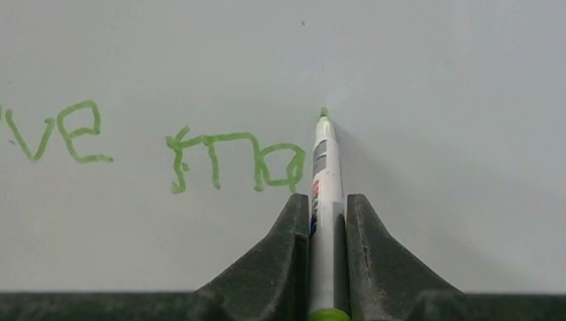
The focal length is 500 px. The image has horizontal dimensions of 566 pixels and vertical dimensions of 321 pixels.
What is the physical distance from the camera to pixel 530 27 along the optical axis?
0.20 metres

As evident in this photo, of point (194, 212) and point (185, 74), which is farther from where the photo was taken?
point (194, 212)

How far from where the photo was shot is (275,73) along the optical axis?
8.60 inches

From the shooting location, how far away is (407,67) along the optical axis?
20.8 cm

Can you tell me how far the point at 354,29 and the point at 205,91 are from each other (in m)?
0.07

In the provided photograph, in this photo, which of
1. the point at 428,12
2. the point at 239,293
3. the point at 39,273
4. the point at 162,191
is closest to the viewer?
the point at 239,293

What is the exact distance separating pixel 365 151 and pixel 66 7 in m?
0.14

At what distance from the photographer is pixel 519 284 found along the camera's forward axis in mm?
236

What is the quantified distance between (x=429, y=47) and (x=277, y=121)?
0.241ft

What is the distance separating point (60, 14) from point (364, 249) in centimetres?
18.5

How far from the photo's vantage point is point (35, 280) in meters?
0.27

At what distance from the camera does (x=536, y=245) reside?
0.23 m

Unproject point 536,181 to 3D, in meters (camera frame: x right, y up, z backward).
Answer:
(0.115, -0.009, -0.216)

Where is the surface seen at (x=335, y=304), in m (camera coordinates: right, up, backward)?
(0.010, -0.028, -0.097)

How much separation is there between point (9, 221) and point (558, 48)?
27.0 cm

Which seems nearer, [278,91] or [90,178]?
[278,91]

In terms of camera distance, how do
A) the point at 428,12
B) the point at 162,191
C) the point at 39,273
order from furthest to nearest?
the point at 39,273
the point at 162,191
the point at 428,12

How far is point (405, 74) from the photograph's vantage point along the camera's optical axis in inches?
8.24

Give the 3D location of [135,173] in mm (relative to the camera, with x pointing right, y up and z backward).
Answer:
(-69, -6, -245)

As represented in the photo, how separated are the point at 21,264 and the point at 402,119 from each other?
20.7 cm

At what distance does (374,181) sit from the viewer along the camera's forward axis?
22.9 cm

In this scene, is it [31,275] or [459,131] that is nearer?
[459,131]

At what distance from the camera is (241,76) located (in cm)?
22.1
